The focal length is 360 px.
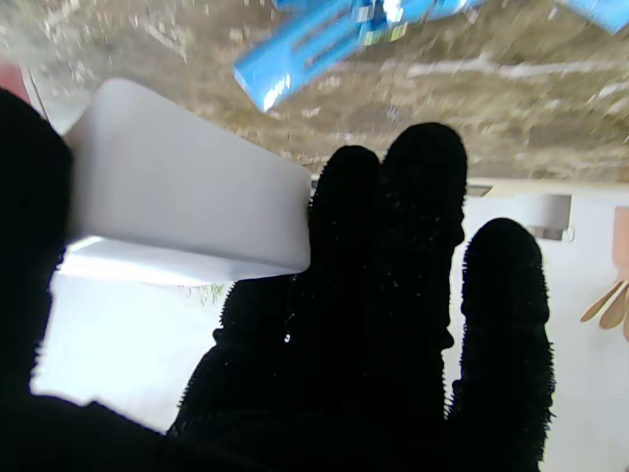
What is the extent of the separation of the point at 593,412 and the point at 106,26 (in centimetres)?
68.2

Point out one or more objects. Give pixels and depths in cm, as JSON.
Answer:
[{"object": "blue plastic clip", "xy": [314, 46], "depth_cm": 17.4}]

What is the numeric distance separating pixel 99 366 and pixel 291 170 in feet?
3.198

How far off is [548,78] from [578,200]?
0.323m

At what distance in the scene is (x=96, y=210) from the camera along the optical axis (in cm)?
6.2

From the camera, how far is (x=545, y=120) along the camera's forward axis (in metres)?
0.350

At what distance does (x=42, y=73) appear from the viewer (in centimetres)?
41.2

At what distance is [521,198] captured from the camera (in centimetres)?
57.0

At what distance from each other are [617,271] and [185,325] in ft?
2.470

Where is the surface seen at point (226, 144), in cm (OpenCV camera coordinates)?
(-2.1, -2.2, 8.6)

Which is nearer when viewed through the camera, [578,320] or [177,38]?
[177,38]

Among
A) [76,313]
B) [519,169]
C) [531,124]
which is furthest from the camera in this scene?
[76,313]

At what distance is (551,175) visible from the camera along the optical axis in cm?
47.2

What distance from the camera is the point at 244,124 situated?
473 mm

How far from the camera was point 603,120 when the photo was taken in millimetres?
336

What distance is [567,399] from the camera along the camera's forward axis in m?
0.473

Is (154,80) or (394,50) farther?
(154,80)

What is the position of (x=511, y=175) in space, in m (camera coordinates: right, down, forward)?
(0.253, -0.078, 0.487)
